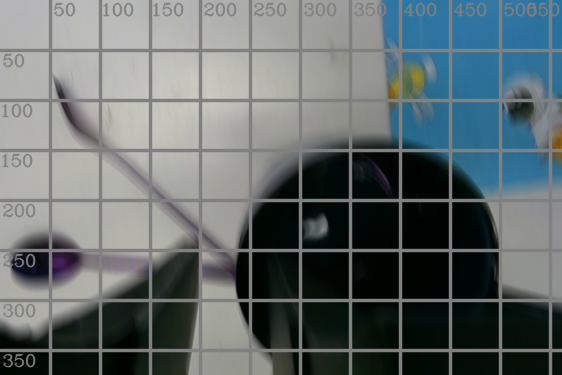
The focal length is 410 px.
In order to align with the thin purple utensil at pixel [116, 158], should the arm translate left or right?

left

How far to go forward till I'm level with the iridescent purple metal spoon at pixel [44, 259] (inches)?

about 3.7 inches

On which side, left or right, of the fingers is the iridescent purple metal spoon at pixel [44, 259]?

left

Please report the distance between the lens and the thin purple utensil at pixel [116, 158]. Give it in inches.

about 13.4 inches

